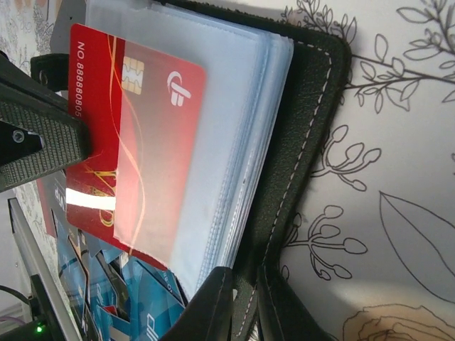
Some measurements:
Determine if the red card @ (136, 88) is positioned left of the end effector.
(A) No (B) Yes
B
Which one, up or down in the camera frame, makes the tool point straight at the red card @ (136, 88)?
(A) down (B) up
B
How far ahead of the fingertips, in the direction they point, is the red card @ (136, 88)?
(A) 1.2cm (B) 2.0cm (C) 3.1cm
C
